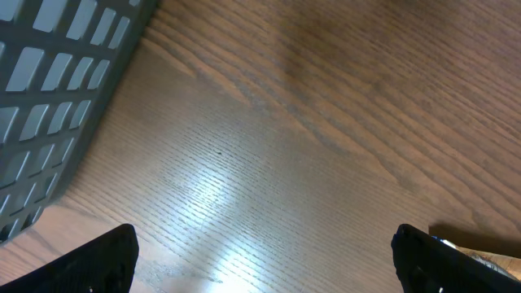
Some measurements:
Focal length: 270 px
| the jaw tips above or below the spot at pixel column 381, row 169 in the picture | Below |
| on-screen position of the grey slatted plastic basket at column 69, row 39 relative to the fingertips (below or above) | Above |
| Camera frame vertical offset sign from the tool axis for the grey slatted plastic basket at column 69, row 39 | Up |
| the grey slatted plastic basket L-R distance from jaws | Left by 4 inches |
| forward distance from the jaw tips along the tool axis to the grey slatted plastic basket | 4 inches |
